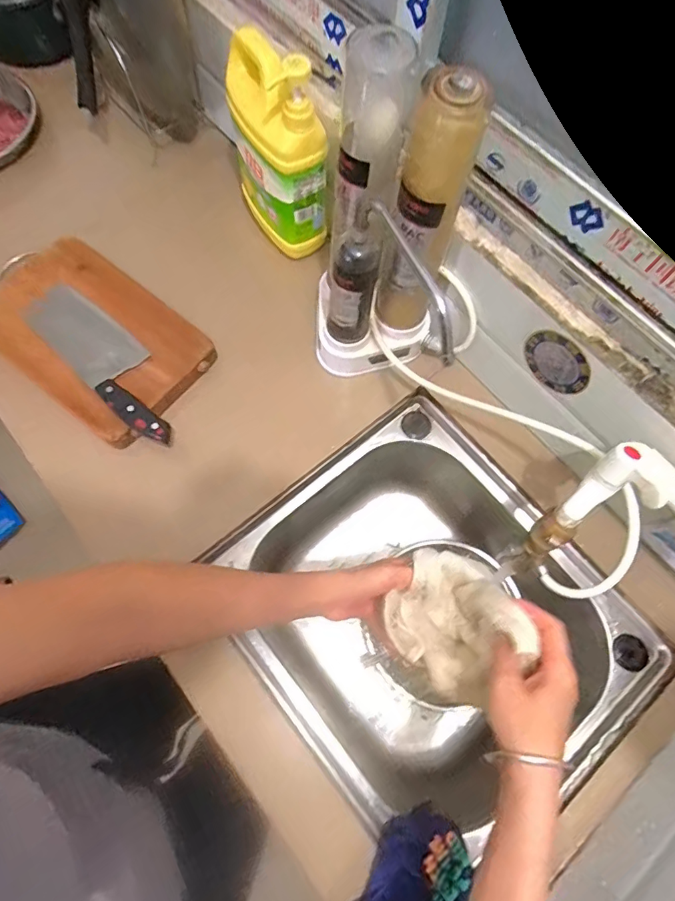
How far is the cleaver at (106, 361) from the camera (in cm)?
57.1
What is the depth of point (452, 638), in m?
0.413
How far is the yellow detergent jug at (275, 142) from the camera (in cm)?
56.9
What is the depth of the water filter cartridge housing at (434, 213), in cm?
45.6
